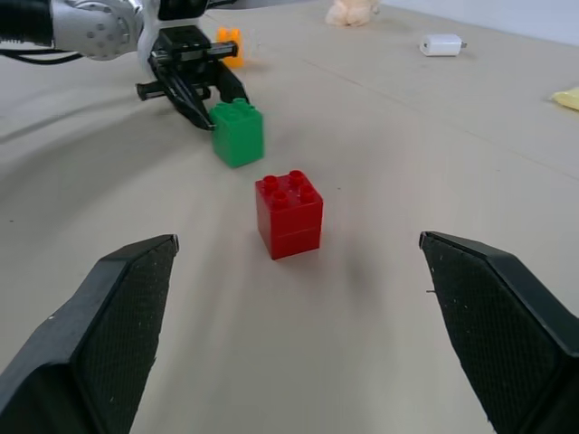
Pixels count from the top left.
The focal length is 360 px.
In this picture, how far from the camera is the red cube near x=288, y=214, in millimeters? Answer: ~195 mm
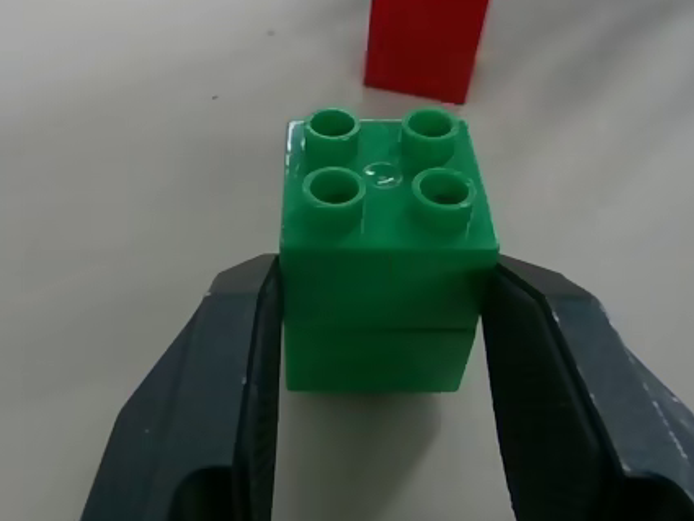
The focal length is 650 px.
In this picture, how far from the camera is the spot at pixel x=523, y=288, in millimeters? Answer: ~87 mm
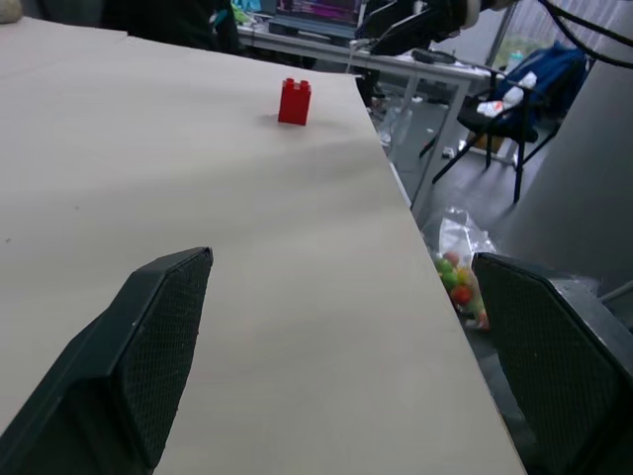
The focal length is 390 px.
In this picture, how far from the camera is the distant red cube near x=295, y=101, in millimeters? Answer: ~370 mm
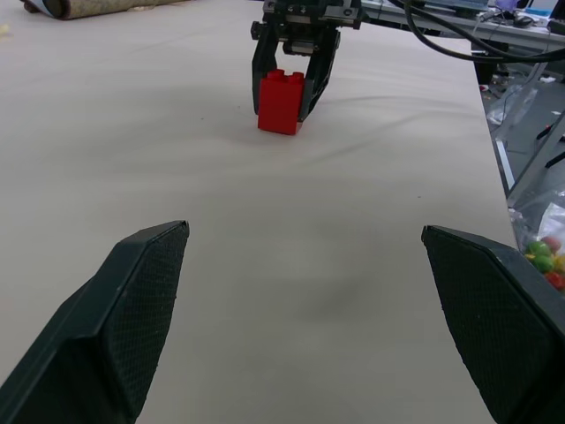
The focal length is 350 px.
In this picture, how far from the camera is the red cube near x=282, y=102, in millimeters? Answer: ~245 mm
